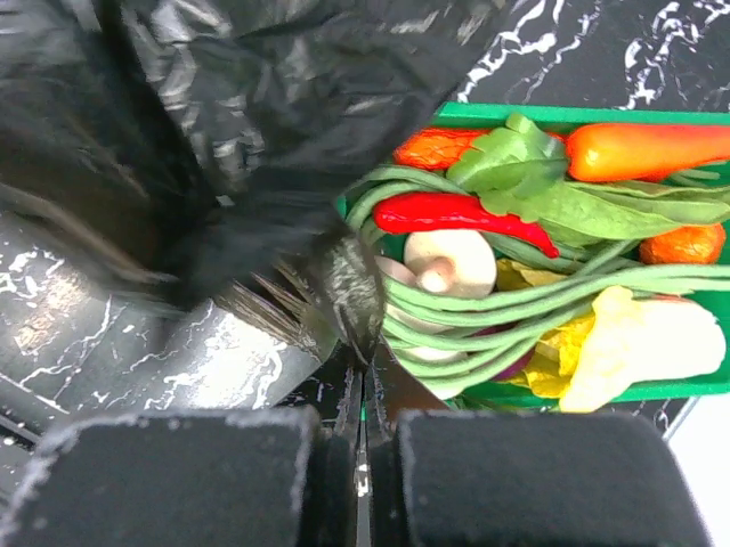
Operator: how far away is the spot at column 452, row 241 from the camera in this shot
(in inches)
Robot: 14.2 inches
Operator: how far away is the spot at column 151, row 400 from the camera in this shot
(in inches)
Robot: 15.3 inches
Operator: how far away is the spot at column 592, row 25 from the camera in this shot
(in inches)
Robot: 16.2 inches
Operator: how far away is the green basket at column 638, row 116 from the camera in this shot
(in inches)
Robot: 14.1 inches
